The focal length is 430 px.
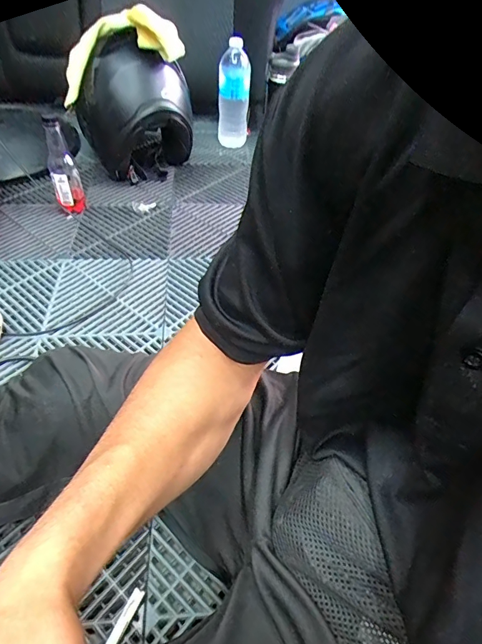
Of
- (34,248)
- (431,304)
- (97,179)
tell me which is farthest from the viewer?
(97,179)

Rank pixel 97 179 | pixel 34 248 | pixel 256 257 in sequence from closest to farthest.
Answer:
pixel 256 257, pixel 34 248, pixel 97 179

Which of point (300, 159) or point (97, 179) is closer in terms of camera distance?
point (300, 159)

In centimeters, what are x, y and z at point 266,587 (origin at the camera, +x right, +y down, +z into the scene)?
(2.0, 20.3, 32.7)

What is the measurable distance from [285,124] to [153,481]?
243 millimetres

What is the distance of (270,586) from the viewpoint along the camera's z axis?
0.328 metres

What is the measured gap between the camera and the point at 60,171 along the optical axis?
0.867m

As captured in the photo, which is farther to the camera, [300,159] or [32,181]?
[32,181]

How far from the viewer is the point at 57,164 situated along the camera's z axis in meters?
0.848

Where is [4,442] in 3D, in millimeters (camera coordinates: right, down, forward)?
(-242, 123, 437)

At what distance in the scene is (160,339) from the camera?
0.703 metres

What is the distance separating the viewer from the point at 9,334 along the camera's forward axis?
2.229ft

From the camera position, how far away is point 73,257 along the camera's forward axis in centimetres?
81.4

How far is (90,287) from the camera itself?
0.770 metres

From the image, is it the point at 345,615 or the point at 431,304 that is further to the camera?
the point at 345,615

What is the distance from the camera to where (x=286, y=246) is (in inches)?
11.28

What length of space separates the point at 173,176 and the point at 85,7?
58.9 cm

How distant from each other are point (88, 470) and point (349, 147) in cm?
24.4

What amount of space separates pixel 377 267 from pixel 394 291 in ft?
0.055

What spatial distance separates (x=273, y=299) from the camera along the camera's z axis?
0.320 metres

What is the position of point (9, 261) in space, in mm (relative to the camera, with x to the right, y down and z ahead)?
(-434, -113, 799)

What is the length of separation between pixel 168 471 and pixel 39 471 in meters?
0.233

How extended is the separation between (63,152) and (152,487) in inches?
30.40
